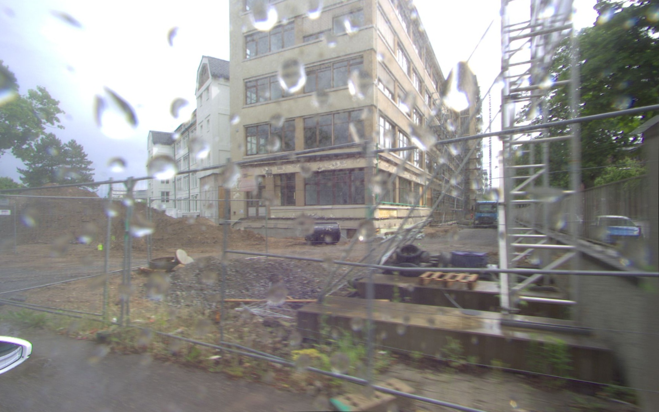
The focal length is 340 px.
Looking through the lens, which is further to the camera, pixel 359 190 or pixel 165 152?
pixel 165 152

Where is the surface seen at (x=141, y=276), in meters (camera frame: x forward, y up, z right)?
(8.21, -1.51, -4.59)

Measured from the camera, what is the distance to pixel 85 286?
743cm

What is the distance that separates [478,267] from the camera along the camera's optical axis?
22.1ft

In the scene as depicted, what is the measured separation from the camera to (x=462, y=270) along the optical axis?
6.96 meters

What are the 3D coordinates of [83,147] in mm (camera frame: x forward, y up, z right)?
(71097, 13150, -51984)

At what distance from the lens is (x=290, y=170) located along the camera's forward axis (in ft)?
88.1

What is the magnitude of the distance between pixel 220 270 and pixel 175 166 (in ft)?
256

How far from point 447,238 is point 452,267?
54.0ft

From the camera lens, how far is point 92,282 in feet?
25.4

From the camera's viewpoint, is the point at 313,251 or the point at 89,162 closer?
the point at 313,251

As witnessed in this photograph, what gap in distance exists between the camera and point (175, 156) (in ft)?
253

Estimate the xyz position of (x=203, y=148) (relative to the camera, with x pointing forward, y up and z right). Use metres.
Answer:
(43.71, 7.91, -16.39)

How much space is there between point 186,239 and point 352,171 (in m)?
12.5

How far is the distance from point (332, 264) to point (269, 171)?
18.7 m

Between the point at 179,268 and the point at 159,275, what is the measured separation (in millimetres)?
501

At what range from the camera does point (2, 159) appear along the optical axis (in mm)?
20615

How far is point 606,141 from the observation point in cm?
1965

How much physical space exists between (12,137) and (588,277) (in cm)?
2371

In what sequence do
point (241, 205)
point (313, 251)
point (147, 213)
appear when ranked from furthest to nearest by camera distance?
point (241, 205) > point (313, 251) > point (147, 213)

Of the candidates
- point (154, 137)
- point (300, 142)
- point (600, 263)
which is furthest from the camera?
point (154, 137)

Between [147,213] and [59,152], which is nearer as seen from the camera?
[147,213]

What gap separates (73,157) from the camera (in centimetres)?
6893
